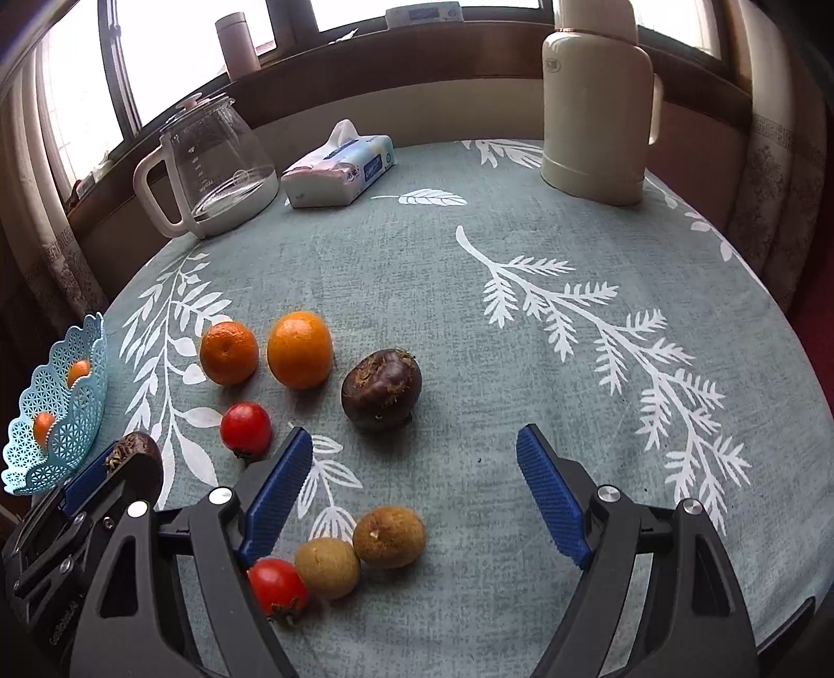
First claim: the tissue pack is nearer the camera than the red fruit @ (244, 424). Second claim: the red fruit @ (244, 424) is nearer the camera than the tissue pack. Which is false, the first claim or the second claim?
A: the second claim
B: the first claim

B

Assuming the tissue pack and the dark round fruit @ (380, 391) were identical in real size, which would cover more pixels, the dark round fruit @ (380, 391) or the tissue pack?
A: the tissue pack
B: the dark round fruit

B

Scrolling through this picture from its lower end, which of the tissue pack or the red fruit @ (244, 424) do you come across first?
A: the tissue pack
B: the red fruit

B

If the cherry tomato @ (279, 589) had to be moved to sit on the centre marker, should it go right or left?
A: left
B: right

B

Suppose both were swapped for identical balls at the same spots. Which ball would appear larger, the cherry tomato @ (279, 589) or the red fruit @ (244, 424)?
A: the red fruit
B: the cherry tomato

B

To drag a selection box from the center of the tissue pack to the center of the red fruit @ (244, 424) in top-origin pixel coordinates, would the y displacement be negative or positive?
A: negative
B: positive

B

